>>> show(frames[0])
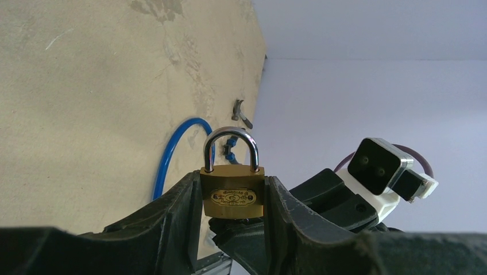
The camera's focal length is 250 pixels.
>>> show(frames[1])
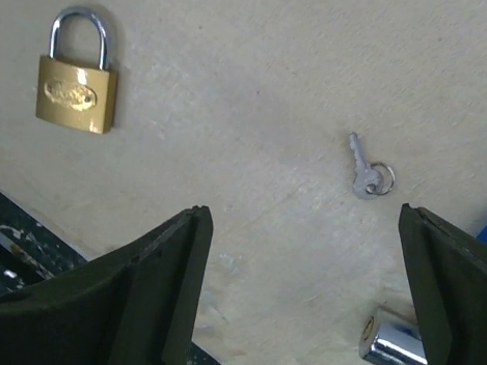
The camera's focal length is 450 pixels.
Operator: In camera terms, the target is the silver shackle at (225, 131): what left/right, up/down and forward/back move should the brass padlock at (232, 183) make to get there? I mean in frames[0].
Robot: 0.3 cm left, 2.7 cm up, 0.6 cm back
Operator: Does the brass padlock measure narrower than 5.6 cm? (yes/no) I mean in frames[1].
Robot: yes
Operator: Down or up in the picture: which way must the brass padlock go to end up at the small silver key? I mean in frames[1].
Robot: down
